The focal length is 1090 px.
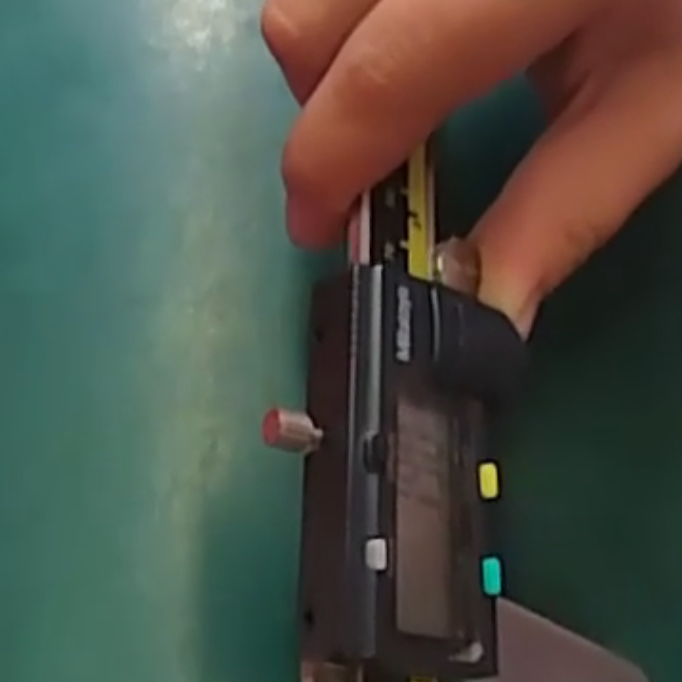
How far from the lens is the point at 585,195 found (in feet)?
0.648

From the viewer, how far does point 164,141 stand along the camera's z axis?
26.5cm

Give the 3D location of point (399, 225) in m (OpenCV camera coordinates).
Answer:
(0.010, -0.020, 0.191)

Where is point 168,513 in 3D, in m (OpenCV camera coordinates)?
(-0.037, 0.036, 0.237)

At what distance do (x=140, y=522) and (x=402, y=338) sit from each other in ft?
0.296

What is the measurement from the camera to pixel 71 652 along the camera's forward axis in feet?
0.749

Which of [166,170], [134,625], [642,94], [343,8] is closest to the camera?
[343,8]

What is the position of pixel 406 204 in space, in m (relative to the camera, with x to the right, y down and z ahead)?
(0.011, -0.024, 0.194)

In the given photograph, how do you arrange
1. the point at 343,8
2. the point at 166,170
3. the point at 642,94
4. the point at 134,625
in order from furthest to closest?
the point at 166,170, the point at 134,625, the point at 642,94, the point at 343,8

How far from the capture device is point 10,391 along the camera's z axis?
24.1 centimetres

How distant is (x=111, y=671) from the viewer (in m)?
0.228

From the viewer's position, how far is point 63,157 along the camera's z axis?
26.3 cm

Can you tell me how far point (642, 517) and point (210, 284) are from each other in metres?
0.105

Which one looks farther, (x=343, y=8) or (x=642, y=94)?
(x=642, y=94)

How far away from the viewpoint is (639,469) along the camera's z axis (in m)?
0.251

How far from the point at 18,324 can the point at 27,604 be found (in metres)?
0.061

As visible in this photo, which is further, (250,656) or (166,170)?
(166,170)

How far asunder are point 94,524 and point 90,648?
24mm

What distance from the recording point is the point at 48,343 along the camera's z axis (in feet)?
0.805

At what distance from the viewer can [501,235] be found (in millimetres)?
198

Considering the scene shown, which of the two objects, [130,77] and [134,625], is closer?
[134,625]

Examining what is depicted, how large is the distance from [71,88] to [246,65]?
46mm

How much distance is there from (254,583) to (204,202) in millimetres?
87
